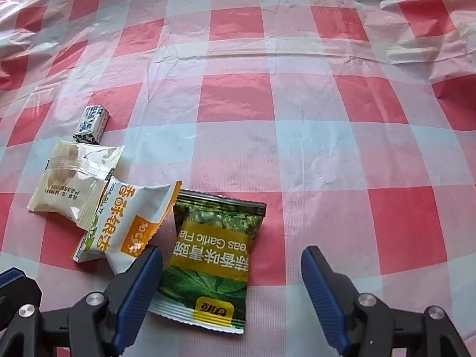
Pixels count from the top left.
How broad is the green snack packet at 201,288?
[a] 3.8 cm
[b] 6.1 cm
a
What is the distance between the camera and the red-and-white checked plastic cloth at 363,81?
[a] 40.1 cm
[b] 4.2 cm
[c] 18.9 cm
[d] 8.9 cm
c
